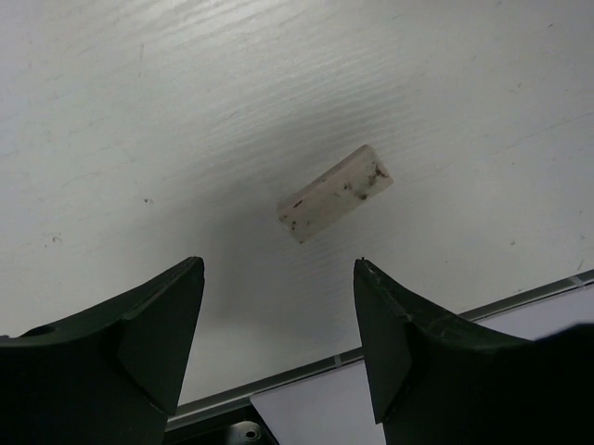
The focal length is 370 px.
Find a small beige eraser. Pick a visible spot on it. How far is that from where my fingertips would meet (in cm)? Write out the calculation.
Where the fingertips would meet: at (276, 267), depth ≈ 14.9 cm
Small beige eraser: at (359, 176), depth ≈ 16.6 cm
Forward = object depth − fingertip depth = 16.6 − 14.9 = 1.7 cm
Right of the fingertips ≈ 3.7 cm
Down from the fingertips ≈ -3.9 cm
Distance = √(forward² + right² + down²) = √(1.7² + 3.7² + (-3.9)²) = 5.6 cm
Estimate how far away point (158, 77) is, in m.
0.155
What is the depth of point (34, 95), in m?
0.156
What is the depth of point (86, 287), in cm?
19.8
